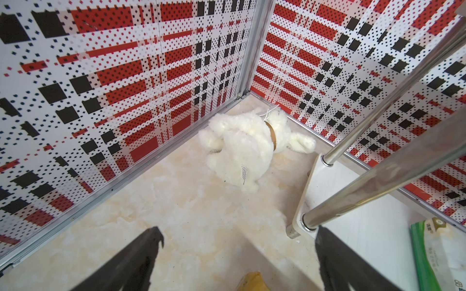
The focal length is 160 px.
The distance between the lens and the plush toy seen at column 242, row 151 is 293 millimetres.
Measured against the claw, the plush toy seen at column 242, row 151 lies right.
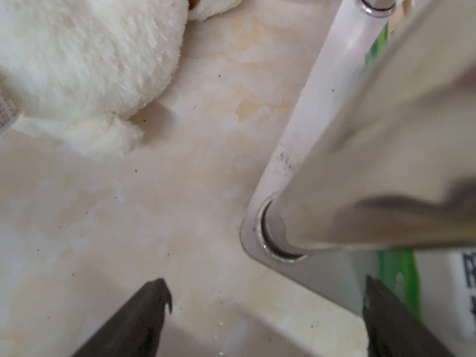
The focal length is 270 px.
The distance between the lens and the white plush toy seen at column 39, row 8 is 115 millimetres.
Measured against the claw, the white plush toy seen at column 39, row 8 lies left.
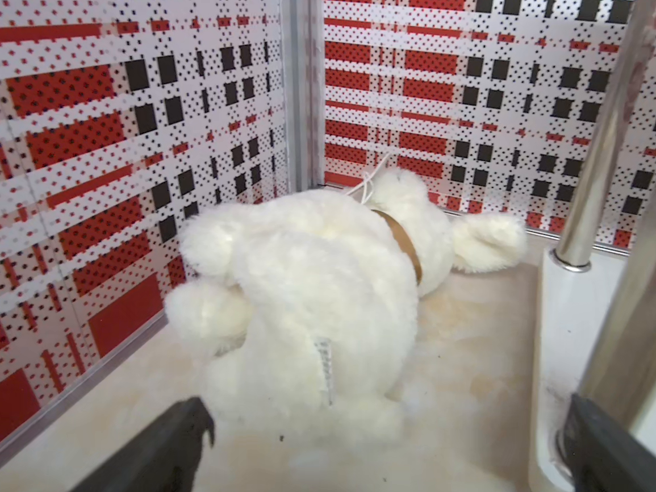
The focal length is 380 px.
The distance between the lens and the fluffy white plush toy seen at column 317, row 302 is 192 millimetres.
Measured against the claw, the fluffy white plush toy seen at column 317, row 302 lies left.
